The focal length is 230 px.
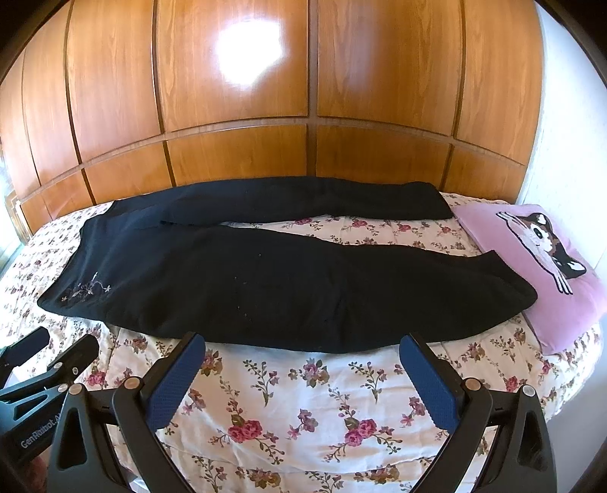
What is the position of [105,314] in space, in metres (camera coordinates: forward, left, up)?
(0.213, 0.248, -0.062)

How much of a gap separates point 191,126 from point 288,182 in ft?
0.989

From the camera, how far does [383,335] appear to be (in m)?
0.212

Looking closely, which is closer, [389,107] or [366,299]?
[366,299]

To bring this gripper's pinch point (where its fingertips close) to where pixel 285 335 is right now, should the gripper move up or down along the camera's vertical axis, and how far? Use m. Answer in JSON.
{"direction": "down", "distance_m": 0.030}

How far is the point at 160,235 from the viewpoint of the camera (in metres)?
0.336

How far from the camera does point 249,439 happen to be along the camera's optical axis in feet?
0.482

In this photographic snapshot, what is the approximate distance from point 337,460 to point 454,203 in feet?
1.940

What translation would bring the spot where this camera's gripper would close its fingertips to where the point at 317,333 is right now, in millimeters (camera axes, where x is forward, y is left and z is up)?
(83, -14, -28)

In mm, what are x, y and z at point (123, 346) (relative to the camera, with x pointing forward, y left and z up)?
(201, 206, -95)

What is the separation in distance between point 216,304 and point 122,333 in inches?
5.28

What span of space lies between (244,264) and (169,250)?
5.10 inches

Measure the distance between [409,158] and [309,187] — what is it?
0.998 feet

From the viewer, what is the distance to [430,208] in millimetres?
428

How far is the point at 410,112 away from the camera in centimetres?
43.8

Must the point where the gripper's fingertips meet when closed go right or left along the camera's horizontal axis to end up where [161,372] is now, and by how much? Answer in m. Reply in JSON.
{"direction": "left", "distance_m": 0.054}

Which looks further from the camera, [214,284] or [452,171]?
[452,171]

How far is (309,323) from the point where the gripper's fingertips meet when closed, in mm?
95

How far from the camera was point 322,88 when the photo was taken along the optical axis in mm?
413

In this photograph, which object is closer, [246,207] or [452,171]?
[246,207]

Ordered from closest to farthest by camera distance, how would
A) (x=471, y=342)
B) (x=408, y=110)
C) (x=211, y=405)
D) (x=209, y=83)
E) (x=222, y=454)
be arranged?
1. (x=222, y=454)
2. (x=211, y=405)
3. (x=471, y=342)
4. (x=209, y=83)
5. (x=408, y=110)

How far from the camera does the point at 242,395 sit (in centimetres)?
17.7

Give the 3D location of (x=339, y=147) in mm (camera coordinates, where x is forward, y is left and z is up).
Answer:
(514, -92, 286)

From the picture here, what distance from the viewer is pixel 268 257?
301 mm

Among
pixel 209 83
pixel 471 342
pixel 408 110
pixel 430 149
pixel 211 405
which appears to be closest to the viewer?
pixel 211 405

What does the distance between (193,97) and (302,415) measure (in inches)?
25.05

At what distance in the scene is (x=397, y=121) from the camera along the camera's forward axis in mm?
458
